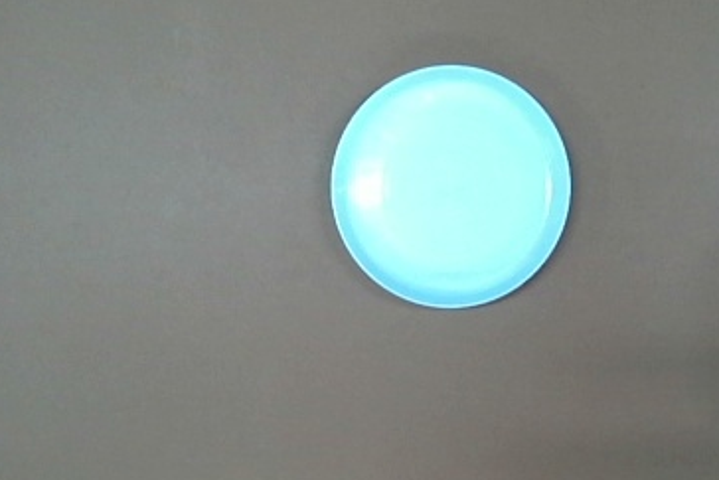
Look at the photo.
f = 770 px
[request] Let's figure out how wide the light blue plate is. I need it in mm.
[reply] 184 mm
